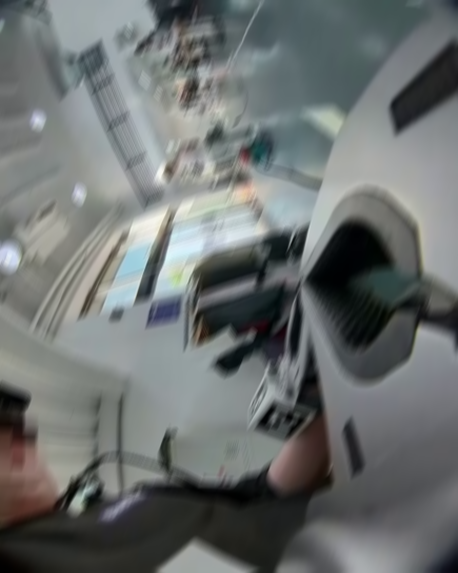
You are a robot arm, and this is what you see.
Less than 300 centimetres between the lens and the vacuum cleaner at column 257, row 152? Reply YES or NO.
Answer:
YES
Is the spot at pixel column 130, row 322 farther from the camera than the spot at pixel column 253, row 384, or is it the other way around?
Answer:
The spot at pixel column 130, row 322
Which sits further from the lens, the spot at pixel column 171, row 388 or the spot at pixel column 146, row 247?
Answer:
The spot at pixel column 146, row 247
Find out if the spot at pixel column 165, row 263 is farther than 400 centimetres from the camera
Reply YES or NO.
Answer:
NO
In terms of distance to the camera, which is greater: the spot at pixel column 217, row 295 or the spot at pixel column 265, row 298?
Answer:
The spot at pixel column 217, row 295
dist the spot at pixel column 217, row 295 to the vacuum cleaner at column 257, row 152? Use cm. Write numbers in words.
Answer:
Two hundred fifteen centimetres
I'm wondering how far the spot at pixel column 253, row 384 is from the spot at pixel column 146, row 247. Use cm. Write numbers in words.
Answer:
Four hundred twelve centimetres
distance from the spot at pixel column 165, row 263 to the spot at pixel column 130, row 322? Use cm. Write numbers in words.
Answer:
One hundred fifty-one centimetres
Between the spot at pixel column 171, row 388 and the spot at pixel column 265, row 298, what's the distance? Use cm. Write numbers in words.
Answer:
One hundred twenty-one centimetres
